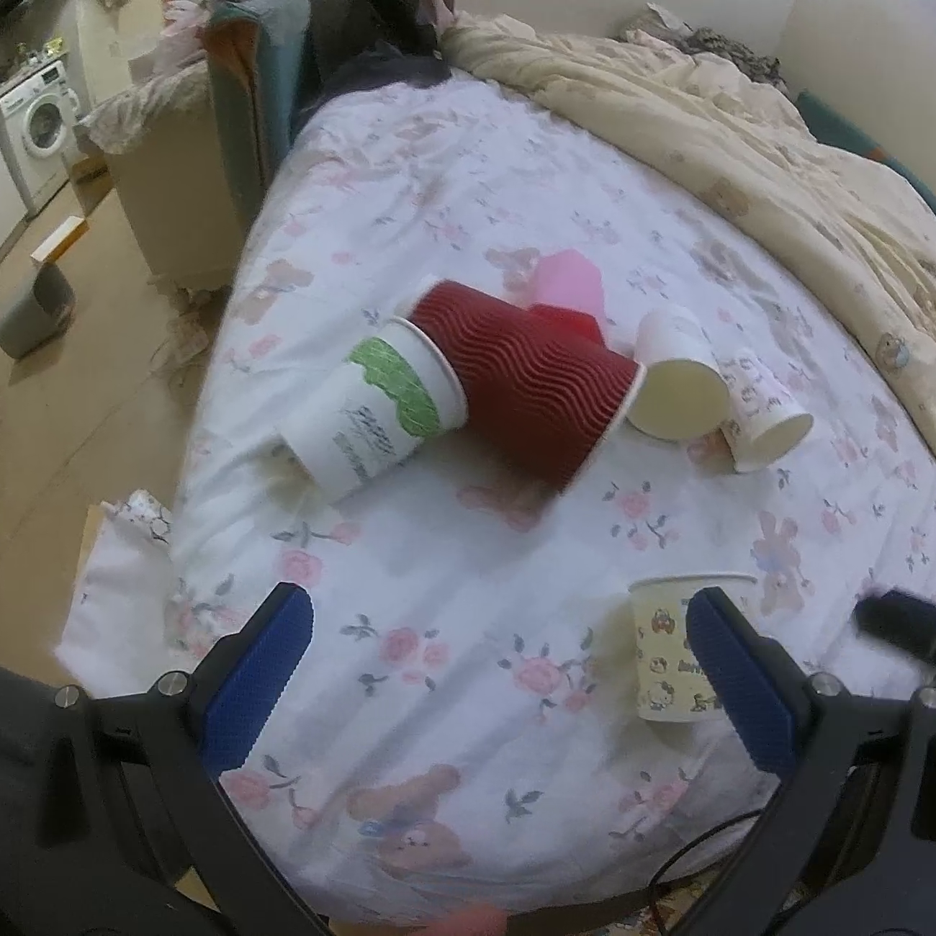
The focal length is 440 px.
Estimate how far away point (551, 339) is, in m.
0.215
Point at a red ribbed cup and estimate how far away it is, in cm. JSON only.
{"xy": [545, 391], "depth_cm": 20.7}
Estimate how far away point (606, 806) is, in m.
0.167
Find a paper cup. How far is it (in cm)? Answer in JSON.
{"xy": [681, 401], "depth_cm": 26.6}
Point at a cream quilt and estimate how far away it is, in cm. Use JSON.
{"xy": [833, 216], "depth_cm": 45.6}
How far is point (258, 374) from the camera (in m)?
0.234
